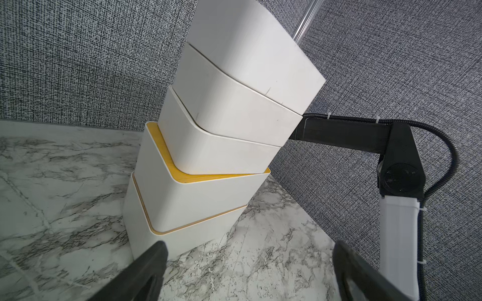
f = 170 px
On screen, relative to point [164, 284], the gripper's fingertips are higher.
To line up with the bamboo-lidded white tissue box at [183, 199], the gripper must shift left.
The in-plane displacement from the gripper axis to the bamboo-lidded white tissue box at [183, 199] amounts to 3 in to the left and 2 in down.
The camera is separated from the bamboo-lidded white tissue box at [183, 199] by 8 in.
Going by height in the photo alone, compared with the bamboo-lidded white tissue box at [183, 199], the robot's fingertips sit lower.
